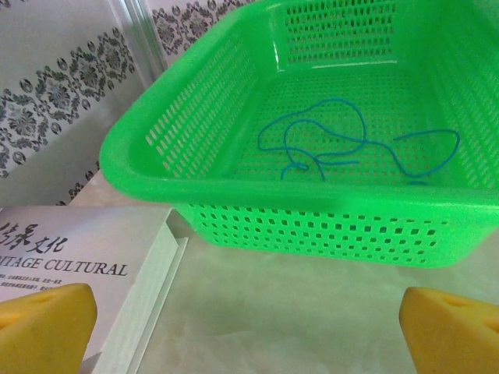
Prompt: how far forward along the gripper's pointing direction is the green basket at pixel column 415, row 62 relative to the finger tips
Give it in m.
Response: 0.326 m

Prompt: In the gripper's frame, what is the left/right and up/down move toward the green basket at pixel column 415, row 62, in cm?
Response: 20.1 cm right, then 4.9 cm up

